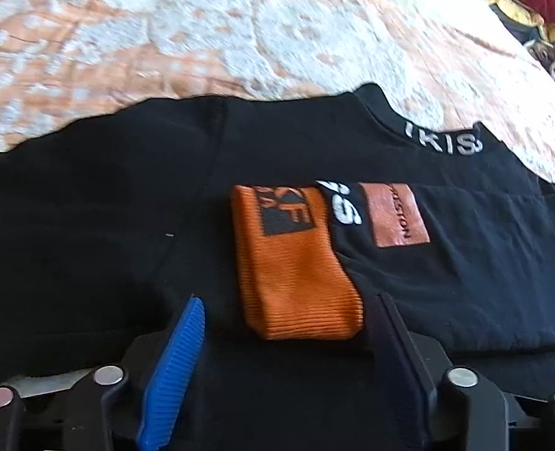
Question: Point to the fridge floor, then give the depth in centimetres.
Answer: fridge floor not found

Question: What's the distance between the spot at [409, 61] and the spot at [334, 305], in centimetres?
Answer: 35.3

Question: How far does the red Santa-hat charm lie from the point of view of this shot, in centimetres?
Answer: red Santa-hat charm not visible

